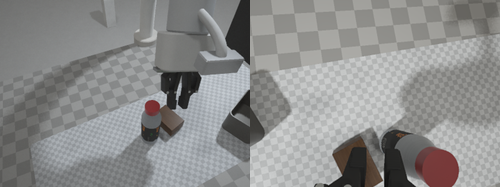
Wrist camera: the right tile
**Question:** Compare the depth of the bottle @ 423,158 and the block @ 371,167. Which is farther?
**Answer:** The block.

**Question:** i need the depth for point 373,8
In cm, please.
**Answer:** 27.4 cm.

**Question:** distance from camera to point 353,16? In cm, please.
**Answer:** 26.5 cm.

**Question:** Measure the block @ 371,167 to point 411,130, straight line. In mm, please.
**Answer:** 87 mm.

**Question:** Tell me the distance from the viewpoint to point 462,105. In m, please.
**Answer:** 0.277 m.

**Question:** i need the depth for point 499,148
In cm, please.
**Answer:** 27.7 cm.

